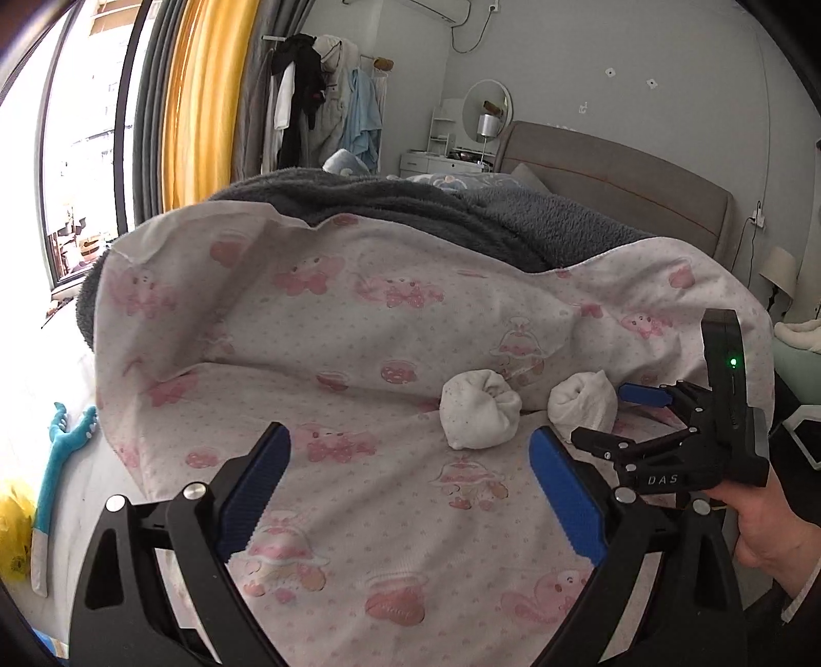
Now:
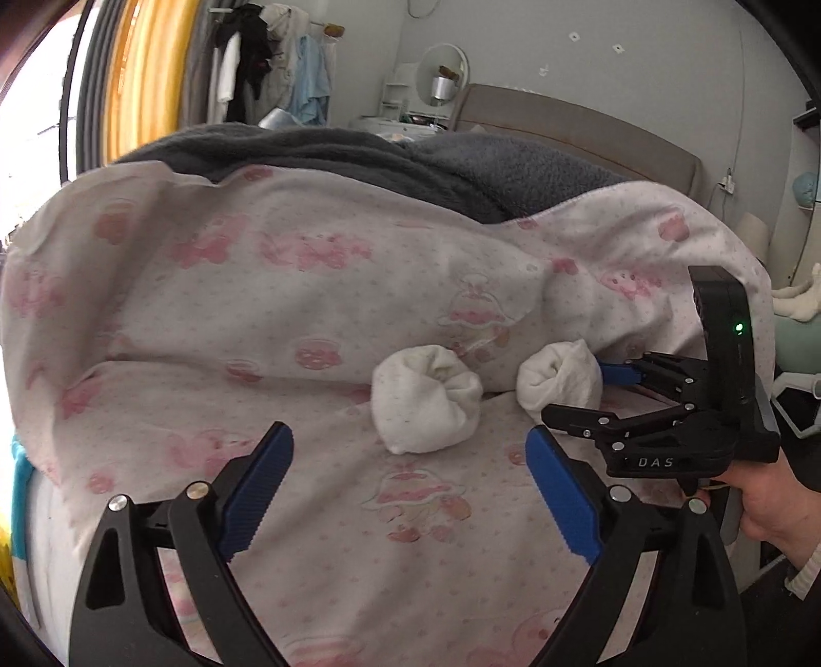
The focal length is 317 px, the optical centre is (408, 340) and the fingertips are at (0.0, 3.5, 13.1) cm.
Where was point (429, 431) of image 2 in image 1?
[482, 431]
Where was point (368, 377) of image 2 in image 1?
[437, 391]
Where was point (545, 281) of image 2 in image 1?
[574, 323]
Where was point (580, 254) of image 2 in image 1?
[606, 299]
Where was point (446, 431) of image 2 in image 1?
[494, 432]
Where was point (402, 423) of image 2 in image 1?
[463, 423]
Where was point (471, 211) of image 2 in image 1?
[517, 261]
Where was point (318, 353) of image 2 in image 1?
[399, 371]
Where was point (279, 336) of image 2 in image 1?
[369, 356]
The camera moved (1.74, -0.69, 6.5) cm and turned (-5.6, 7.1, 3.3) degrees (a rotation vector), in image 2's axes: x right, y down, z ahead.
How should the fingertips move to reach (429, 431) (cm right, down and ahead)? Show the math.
Match in image 1: (482, 431)
Lens distortion: small
With the camera's turn undone = (482, 431) rotated by (5.6, -7.1, -3.3) degrees = (444, 394)
Shift in y = 394 - 431 = -37 px
Pixels from centre = 394 - 340 = 54 px
Depth = (focal length * move down - pixels from centre * move ahead) / shift = (317 * (-0.69) - 54 * 6.5) / (-37) = (-218.73 - 351) / (-37) = -569.73 / (-37) = 15.4 cm
Right of the camera ~ 1.0 cm
Down from the camera ~ 4.6 cm
Offset = (right, down, depth) - fingertips = (1.0, 4.6, 15.4) - (0.0, 3.5, 13.1) = (1.0, 1.1, 2.3) cm
Between the fingers? no
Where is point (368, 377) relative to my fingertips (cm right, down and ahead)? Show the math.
Match in image 1: (437, 391)
Lens distortion: small
With the camera's turn undone = (437, 391) rotated by (5.6, -7.1, -3.3) degrees = (399, 359)
Shift in x = 399 - 368 = 31 px
Pixels from centre = 399 - 408 = -9 px
Depth = (focal length * move right - pixels from centre * move ahead) / shift = (317 * 1.74 - (-9) * 6.5) / 31 = (551.58 - (-58.5)) / 31 = 610.08 / 31 = 19.7 cm
Right of the camera = (x - centre x) * depth / focal length = (368 - 408) * 19.7 / 317 = -2.5 cm
Down from the camera = (y - centre y) * depth / focal length = (377 - 340) * 19.7 / 317 = 2.3 cm
Offset = (right, down, depth) - fingertips = (-2.5, 2.3, 19.7) - (0.0, 3.5, 13.1) = (-2.5, -1.2, 6.6) cm
Between the fingers? no
